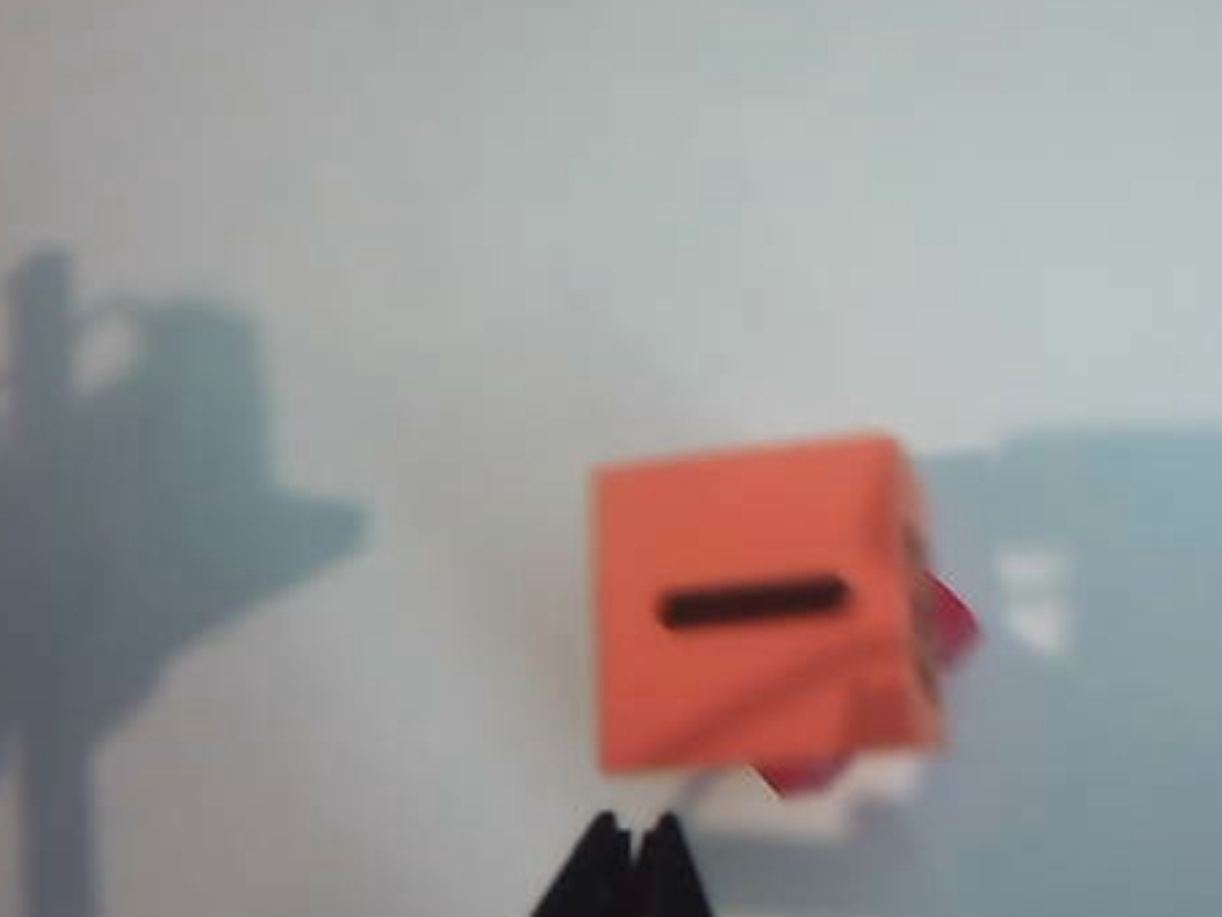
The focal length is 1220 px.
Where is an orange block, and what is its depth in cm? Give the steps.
Location: (759, 600)
Edge pixels: (746, 450), (773, 761)
Apparent span = √((773 - 746)² + (761 - 450)²) = 312 px
Actual span ≈ 4.7 cm
Depth = focal length × actual span / apparent span = 1220 × 4.7 / 312 = 18.4 cm
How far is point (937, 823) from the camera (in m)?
0.266
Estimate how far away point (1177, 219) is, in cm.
28.9
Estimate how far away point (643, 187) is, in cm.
32.7
